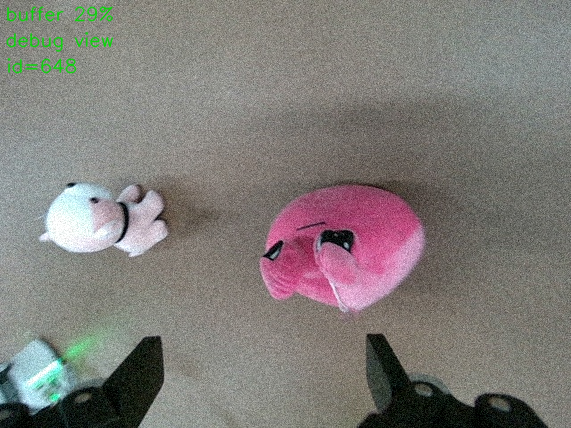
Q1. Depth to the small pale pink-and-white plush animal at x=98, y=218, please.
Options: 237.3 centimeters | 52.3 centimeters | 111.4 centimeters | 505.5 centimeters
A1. 52.3 centimeters

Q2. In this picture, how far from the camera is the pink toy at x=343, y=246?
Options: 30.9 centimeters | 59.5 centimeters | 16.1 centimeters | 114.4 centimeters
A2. 30.9 centimeters

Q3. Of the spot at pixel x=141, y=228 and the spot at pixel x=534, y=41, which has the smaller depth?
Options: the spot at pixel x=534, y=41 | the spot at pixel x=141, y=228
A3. the spot at pixel x=534, y=41

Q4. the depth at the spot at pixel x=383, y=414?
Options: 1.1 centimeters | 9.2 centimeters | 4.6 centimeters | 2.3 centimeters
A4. 9.2 centimeters

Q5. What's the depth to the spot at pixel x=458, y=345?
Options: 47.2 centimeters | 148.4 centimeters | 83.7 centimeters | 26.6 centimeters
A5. 47.2 centimeters

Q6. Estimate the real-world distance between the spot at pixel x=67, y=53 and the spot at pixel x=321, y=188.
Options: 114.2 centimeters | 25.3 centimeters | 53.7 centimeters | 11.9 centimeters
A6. 53.7 centimeters

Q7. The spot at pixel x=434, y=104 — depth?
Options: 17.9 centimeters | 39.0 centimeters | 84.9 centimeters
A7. 39.0 centimeters

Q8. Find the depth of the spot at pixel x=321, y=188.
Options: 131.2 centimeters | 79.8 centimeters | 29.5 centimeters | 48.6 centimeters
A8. 48.6 centimeters

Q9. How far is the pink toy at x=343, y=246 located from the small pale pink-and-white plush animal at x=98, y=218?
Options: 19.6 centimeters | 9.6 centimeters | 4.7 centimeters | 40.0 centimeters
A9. 40.0 centimeters

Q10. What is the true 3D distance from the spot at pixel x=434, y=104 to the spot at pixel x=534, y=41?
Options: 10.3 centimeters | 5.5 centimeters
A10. 10.3 centimeters

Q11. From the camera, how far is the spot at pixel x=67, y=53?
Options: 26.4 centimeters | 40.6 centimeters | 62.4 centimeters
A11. 62.4 centimeters

